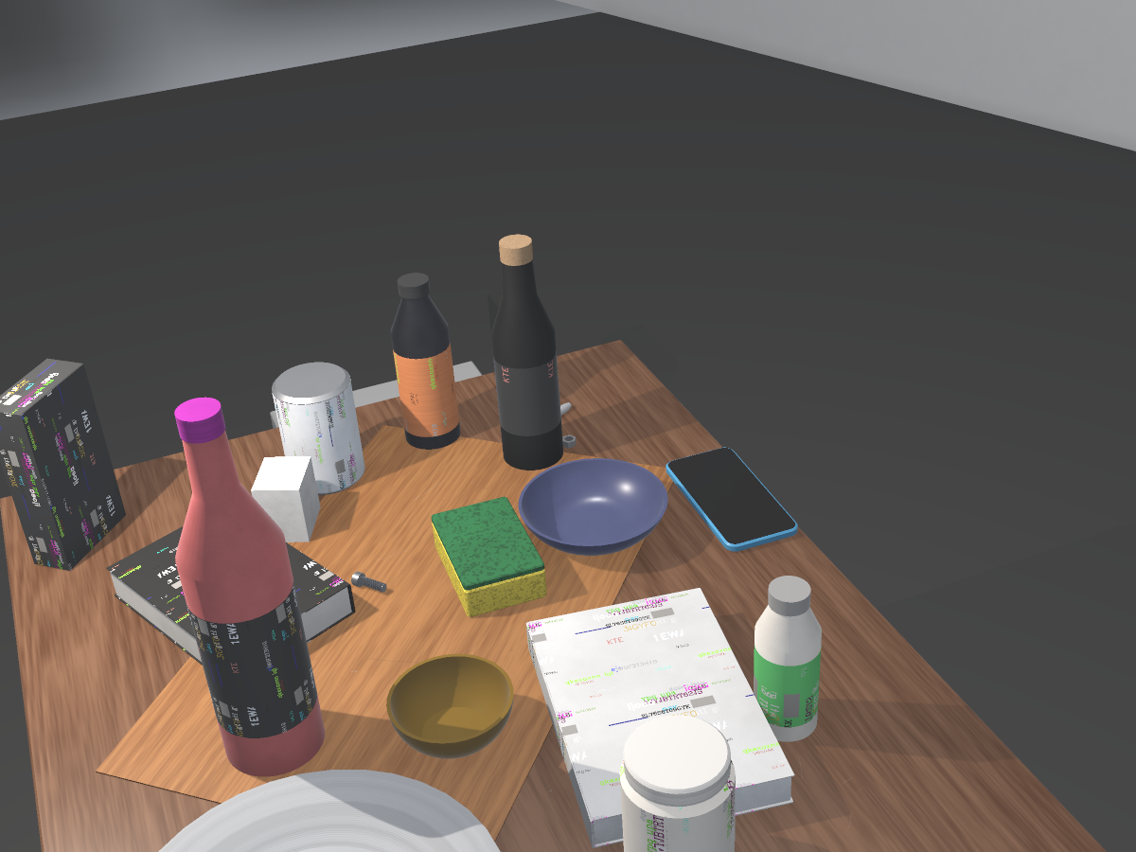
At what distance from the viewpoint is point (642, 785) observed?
0.86 metres

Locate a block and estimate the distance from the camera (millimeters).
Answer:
(289, 495), 1271 millimeters

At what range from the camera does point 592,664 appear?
109.8 cm

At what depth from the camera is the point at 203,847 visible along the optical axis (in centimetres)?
98.1

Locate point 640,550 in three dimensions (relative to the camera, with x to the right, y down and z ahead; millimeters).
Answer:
(65, 111, 1262)

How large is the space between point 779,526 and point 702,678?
23.0 centimetres

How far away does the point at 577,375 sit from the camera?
1526mm

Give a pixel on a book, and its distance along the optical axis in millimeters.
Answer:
(643, 682), 1078 millimeters

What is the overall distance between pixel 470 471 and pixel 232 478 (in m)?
0.45

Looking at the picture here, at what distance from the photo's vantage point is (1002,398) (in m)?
3.19

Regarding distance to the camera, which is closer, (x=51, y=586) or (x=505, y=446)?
(x=51, y=586)

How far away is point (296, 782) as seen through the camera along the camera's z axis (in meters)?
1.02

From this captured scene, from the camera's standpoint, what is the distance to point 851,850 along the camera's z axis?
3.175 ft

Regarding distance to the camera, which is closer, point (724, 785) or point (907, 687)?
point (724, 785)

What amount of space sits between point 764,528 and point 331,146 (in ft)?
12.35

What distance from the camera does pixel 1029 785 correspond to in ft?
3.31

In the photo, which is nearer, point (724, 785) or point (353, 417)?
point (724, 785)

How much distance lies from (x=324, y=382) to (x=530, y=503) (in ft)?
0.74

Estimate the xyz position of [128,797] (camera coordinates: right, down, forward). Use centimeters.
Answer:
(-32.7, 27.6, 104.8)
